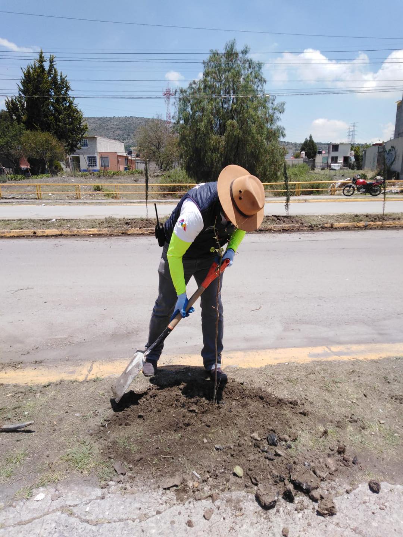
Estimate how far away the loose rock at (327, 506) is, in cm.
185.6
